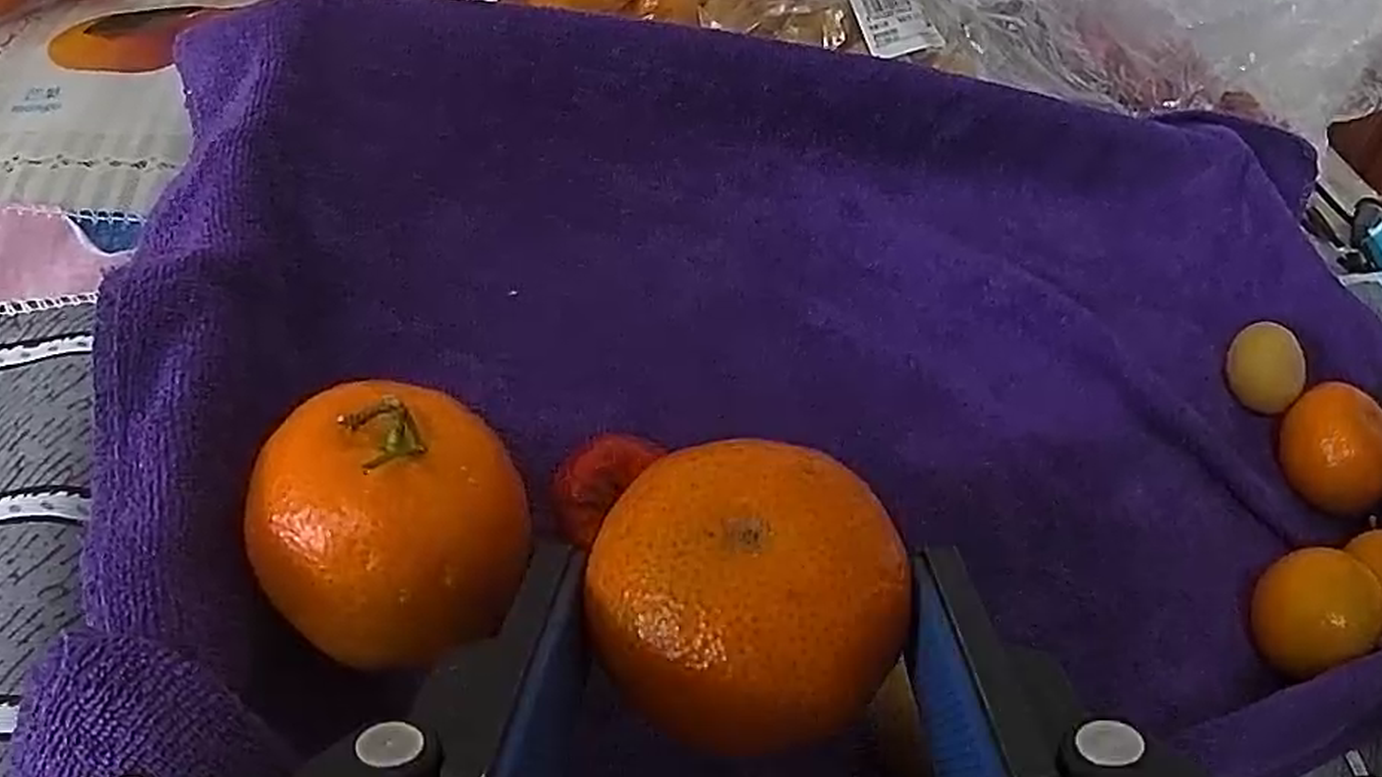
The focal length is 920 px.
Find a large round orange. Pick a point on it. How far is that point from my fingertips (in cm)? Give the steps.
Where the fingertips would meet: pixel (746, 577), depth ≈ 13.1 cm
Large round orange: pixel (749, 576), depth ≈ 10.3 cm
Forward = object depth - fingertip depth = 10.3 - 13.1 = -2.8 cm
Right of the fingertips ≈ 0.0 cm
Down from the fingertips ≈ -0.7 cm
Straight-line distance = √(forward² + right² + down²) = √((-2.8)² + 0.0² + (-0.7)²) = 2.9 cm
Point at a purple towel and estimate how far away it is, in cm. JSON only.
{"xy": [559, 221], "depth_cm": 21.3}
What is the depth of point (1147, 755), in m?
0.073
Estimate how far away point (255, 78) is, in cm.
16.9
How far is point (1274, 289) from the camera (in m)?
0.285
